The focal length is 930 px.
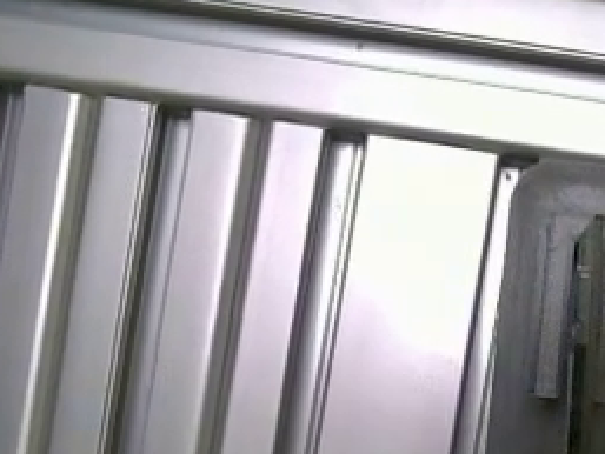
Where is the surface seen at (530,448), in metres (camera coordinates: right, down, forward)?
(0.047, 0.046, 0.185)

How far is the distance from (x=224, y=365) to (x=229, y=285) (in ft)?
0.059

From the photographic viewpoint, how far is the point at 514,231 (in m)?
0.194

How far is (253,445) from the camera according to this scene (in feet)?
0.682

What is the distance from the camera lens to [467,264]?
20.1cm

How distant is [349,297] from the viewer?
207mm

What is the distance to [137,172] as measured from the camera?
0.223 m

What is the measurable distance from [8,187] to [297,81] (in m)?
0.072

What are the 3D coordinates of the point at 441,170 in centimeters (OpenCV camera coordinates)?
(3.1, -1.2, 20.6)

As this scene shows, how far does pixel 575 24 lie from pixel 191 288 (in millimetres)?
103

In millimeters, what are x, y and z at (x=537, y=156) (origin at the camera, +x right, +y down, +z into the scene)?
(51, -16, 202)

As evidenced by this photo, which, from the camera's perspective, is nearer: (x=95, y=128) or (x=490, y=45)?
(x=490, y=45)

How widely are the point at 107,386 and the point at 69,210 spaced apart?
0.134ft

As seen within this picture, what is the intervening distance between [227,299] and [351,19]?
68 mm

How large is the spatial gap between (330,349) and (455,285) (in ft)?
0.103

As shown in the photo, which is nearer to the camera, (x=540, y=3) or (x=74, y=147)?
(x=540, y=3)

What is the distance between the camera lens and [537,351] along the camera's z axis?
0.602 feet

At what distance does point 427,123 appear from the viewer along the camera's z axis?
0.680ft

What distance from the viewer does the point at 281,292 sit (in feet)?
0.694

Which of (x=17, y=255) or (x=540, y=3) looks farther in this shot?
(x=17, y=255)

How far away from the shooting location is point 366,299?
0.205 meters
